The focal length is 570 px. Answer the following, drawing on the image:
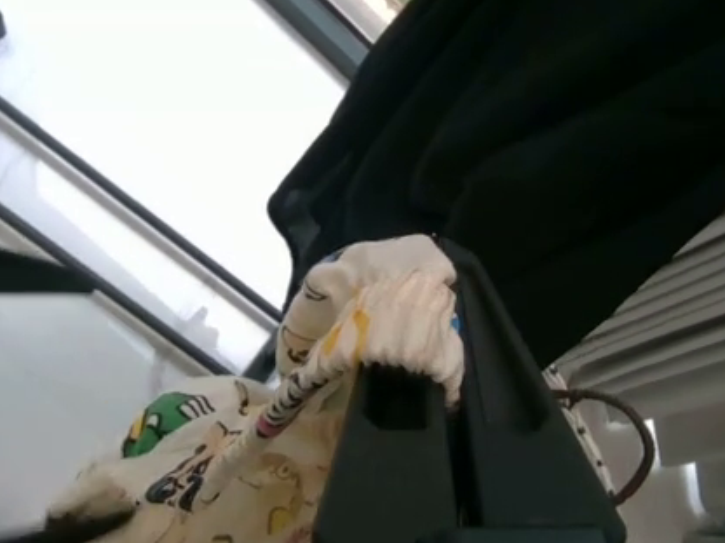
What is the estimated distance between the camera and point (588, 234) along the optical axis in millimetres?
508

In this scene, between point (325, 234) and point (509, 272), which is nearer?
point (509, 272)

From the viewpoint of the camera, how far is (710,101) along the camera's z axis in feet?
1.417

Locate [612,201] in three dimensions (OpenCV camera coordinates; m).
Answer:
(0.221, -0.062, 0.489)

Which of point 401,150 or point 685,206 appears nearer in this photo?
point 685,206

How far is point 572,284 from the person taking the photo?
0.520m

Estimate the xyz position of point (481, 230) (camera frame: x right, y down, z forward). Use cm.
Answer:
(11.5, -4.0, 53.9)

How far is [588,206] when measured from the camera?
0.493 metres

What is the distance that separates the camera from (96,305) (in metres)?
0.977

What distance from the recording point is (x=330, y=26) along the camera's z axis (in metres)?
1.459

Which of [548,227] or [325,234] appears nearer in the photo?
[548,227]

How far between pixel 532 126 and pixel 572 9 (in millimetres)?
110

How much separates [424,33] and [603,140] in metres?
0.256

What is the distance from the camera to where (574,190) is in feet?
1.602

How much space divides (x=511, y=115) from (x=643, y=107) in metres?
0.120

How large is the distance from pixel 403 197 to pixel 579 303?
256 millimetres

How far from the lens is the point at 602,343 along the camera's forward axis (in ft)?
4.506

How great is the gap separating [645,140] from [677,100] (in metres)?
0.037

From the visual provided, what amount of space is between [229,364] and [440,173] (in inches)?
24.04

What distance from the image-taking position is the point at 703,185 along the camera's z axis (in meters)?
0.479

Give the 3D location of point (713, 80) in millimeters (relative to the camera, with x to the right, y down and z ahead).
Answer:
(275, -150, 428)
